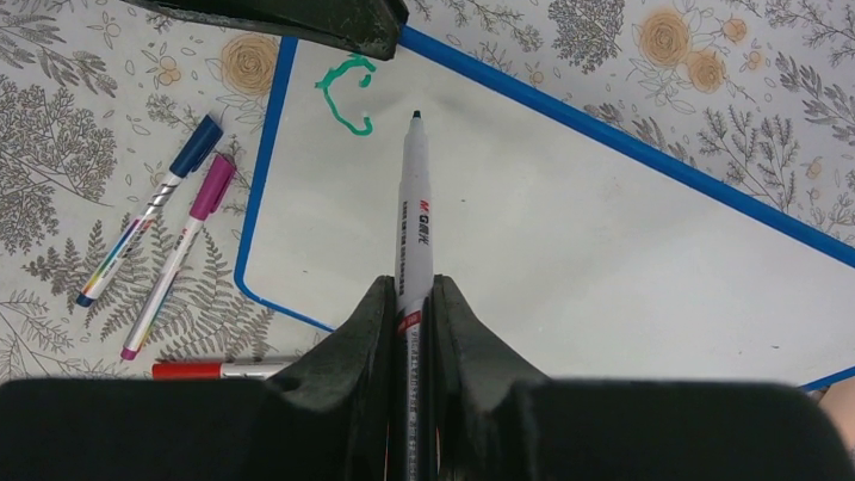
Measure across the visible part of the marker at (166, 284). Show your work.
True span ≈ 14.2 cm
Endpoints: (129, 360), (228, 159)
Span in pixels = sqrt((228 - 129)^2 + (360 - 159)^2) = 224 px
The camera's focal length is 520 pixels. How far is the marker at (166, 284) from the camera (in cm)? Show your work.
Depth = focal length * true span / span in pixels = 520 * 14.2 / 224 = 33.0 cm
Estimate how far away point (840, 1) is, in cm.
39.0
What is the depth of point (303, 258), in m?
0.278
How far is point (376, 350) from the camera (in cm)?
9.2
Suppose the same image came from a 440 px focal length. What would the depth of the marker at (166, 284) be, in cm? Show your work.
Depth = focal length * true span / span in pixels = 440 * 14.2 / 224 = 27.9 cm
